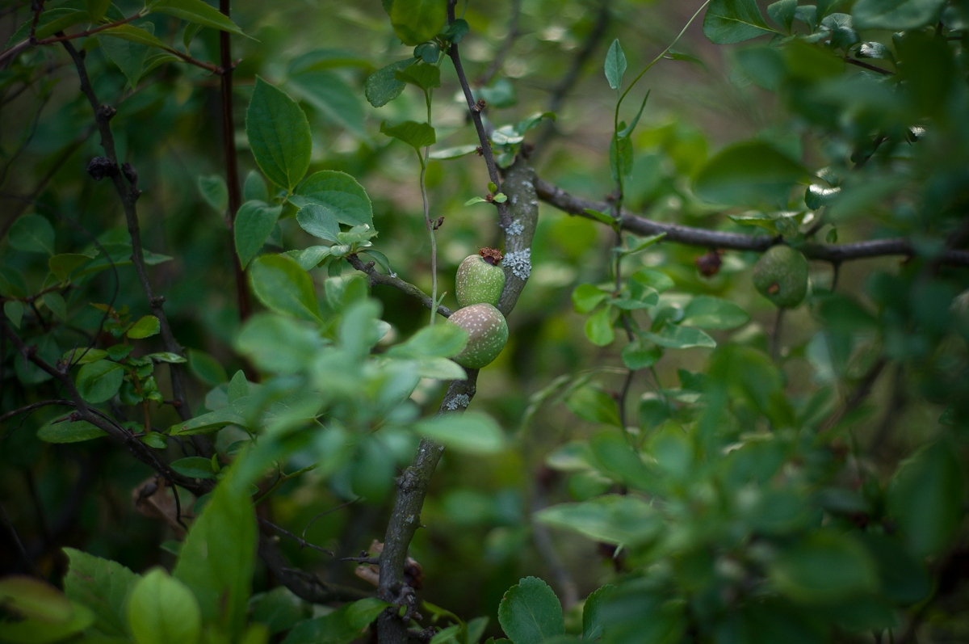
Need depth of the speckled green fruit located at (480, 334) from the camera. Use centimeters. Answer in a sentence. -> Looking through the camera, the speckled green fruit located at (480, 334) is about 42.6 cm away.
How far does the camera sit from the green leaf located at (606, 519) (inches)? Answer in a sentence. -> The depth of the green leaf located at (606, 519) is 12.6 in.
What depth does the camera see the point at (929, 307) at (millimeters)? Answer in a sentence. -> The z-distance from the camera to the point at (929, 307) is 304 mm.
